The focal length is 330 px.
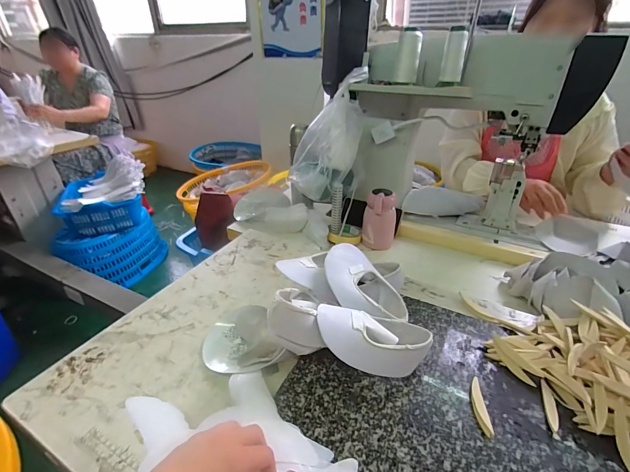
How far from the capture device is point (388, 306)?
53.0 centimetres

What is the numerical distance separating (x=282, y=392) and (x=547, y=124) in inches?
29.80

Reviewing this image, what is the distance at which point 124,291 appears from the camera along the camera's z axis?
1.818 m

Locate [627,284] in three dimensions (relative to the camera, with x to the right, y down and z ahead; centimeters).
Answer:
(55.8, 8.7, 58.8)

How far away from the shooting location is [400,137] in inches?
33.58

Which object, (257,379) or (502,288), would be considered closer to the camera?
(257,379)

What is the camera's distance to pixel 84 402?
0.449 m

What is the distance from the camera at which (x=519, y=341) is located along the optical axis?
0.489m

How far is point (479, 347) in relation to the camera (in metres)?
0.501

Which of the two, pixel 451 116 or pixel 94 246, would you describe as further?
pixel 94 246

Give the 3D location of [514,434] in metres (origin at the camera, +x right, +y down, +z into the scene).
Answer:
(0.237, 0.237, 0.391)

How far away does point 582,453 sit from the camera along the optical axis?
1.233 feet

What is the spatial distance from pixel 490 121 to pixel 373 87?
12.72 inches

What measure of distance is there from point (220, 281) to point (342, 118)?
1.456 ft

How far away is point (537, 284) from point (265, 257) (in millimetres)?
551

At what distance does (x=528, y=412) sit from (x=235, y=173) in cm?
256.8

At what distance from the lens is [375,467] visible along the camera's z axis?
14.23 inches

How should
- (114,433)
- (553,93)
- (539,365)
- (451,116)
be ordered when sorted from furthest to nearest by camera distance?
(451,116) → (553,93) → (539,365) → (114,433)

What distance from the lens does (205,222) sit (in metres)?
1.123

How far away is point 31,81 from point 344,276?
2.529 meters

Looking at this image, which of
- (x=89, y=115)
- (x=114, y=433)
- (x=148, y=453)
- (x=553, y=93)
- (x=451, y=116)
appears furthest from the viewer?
(x=89, y=115)

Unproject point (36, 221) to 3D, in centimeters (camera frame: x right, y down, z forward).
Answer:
(-188.8, -10.1, 222.8)

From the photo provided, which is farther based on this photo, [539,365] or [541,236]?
[541,236]
